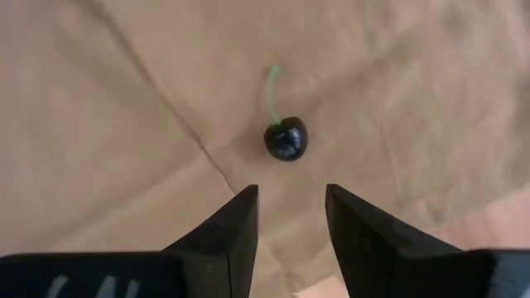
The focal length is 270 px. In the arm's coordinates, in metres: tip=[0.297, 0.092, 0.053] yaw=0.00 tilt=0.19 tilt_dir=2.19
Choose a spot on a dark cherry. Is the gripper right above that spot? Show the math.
Dark cherry: at (285, 138)
Spot straight below the gripper: (298, 158)
Offset right in the picture: about -0.007 m
Offset up in the picture: about 0.016 m
Picture right, in the arm's axes = (cos(yaw), sin(yaw)) = (cos(0.00), sin(0.00)) = (1.000, 0.000)
Picture up, in the arm's axes = (-sin(yaw), cos(yaw)) = (0.000, 1.000)
Move = offset right * picture right + offset up * picture up = -0.007 * (1.000, 0.000) + 0.016 * (0.000, 1.000) = (-0.007, 0.016) m
Goal = tip + move = (0.297, 0.092) + (-0.007, 0.016) = (0.290, 0.108) m
Length of the move = sqrt((-0.007)^2 + 0.016^2) = 0.017 m
Lined up (within 0.02 m)? 0.017 < 0.02, so yes
